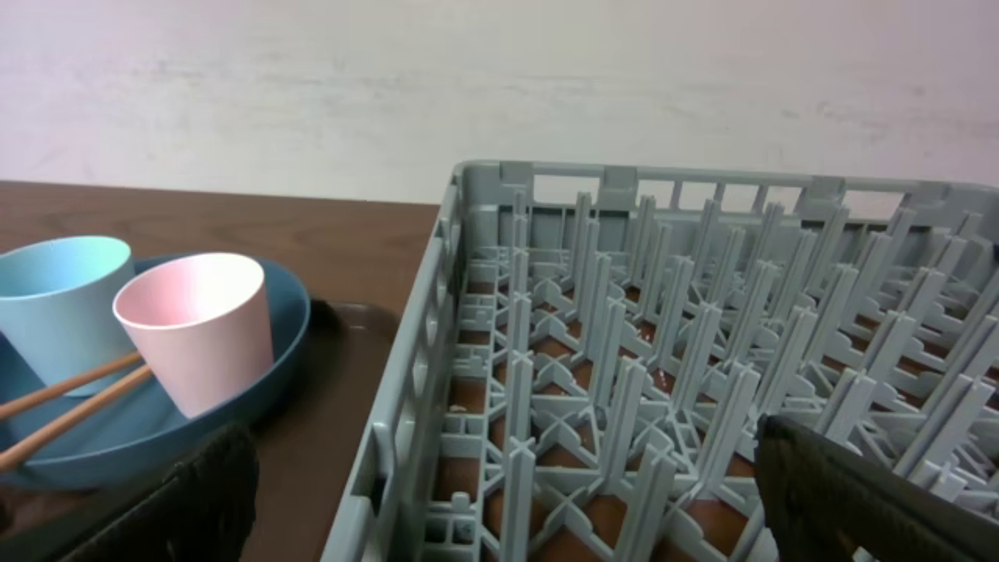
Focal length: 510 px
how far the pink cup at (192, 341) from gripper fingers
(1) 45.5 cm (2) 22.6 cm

2

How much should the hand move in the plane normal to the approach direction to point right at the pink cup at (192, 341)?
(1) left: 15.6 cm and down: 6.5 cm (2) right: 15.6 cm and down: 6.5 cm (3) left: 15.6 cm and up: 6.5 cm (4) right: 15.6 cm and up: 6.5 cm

1

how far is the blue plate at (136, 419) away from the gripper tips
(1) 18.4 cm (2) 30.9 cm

2

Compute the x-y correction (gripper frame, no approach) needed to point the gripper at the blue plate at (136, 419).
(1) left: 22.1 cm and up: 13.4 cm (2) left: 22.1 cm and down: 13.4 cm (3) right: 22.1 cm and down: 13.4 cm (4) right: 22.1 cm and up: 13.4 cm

2

